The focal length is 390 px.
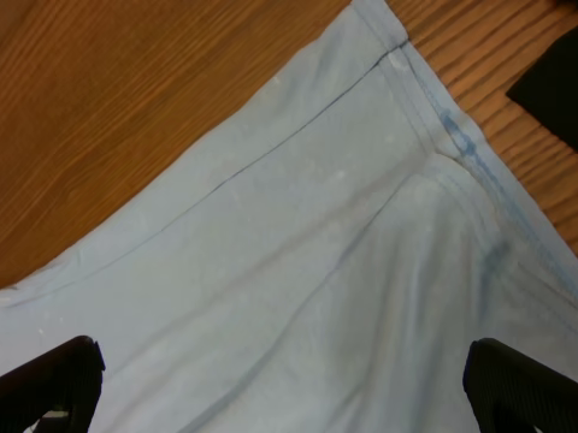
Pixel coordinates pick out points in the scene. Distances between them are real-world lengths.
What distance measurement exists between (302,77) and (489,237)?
153mm

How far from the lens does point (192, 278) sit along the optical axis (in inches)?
11.52

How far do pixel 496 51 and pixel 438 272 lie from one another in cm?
13.1

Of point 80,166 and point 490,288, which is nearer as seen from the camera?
point 490,288

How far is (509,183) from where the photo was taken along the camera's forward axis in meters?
0.22

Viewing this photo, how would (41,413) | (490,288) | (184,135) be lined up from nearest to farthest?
(41,413) → (490,288) → (184,135)

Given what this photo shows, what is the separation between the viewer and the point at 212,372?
28.6 centimetres

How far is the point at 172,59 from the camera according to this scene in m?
0.30

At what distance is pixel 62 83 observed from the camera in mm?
340

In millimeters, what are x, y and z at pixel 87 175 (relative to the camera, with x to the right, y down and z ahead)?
(-172, -35, 329)

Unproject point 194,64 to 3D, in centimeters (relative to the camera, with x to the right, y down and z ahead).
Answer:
(-7.1, -11.5, 29.2)

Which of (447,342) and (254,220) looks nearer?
(447,342)

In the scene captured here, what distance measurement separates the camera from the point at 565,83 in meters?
0.21

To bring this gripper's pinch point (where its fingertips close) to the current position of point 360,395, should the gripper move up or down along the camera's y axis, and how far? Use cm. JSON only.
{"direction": "down", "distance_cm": 7.9}

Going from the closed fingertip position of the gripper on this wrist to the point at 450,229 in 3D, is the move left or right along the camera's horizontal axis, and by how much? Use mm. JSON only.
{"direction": "right", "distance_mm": 96}

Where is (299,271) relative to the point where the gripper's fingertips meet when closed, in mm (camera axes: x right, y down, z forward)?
(8, 2, 168)

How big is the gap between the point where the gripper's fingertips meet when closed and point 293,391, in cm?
18.8

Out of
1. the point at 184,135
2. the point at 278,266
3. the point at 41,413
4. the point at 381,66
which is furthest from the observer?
the point at 184,135

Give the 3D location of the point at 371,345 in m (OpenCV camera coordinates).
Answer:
(0.052, 0.081, 0.245)

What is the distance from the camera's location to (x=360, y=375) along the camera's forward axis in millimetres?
248

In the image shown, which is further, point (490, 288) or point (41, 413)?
point (490, 288)

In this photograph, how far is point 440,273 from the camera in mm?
231

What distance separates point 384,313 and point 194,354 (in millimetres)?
146

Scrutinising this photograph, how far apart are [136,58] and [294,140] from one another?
0.15 m

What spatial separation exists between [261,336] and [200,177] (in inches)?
4.85

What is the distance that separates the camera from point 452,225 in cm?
22.9

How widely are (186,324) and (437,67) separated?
0.25m
